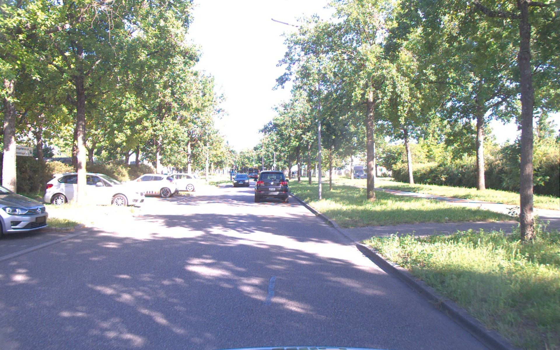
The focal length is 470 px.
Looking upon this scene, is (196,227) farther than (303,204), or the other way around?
(303,204)

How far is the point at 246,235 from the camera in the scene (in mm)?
11563

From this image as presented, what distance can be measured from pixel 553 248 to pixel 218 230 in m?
7.79

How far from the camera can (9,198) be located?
454 inches

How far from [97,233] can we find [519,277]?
404 inches

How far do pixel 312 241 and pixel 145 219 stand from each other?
7.67m

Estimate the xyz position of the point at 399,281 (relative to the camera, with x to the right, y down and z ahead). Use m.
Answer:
(1.66, 1.51, 6.82)

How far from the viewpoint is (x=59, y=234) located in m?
12.3

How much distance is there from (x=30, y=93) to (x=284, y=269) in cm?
1882

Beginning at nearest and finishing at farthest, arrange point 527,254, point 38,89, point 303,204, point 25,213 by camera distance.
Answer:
point 527,254
point 25,213
point 38,89
point 303,204

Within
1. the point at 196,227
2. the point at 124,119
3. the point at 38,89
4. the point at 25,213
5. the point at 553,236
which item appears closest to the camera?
the point at 553,236

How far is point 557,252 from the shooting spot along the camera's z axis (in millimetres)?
7168

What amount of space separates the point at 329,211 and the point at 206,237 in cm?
601

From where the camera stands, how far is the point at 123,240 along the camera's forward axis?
11094mm

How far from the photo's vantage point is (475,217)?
13.4m

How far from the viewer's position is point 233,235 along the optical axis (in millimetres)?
11438

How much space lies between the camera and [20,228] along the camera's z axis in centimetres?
1128

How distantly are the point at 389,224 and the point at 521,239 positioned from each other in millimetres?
4957

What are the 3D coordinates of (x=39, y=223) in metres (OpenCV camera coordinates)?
(-6.17, 1.22, 11.84)

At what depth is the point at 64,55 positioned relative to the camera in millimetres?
18535

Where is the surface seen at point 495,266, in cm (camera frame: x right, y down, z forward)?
(287, 122, 641)

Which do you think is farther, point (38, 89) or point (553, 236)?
point (38, 89)

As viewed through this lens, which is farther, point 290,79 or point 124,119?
point 124,119
